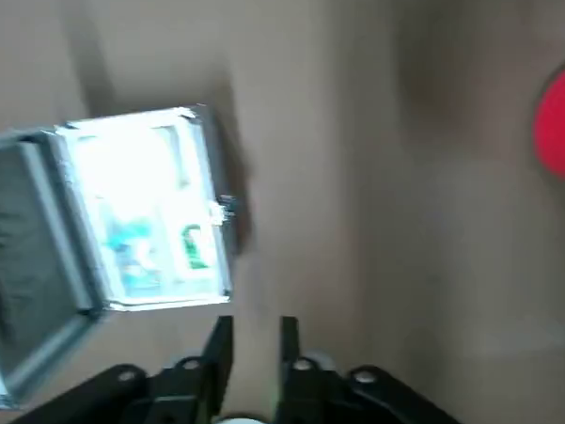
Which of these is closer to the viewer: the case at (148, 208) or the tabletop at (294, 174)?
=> The case.
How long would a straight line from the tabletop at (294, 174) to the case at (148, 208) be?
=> 219 millimeters.
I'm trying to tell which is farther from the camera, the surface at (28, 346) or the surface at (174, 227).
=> The surface at (174, 227).
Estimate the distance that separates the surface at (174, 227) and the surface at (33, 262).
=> 164 millimeters.
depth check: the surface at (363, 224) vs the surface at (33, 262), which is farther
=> The surface at (363, 224).
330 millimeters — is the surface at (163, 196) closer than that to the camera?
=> No.
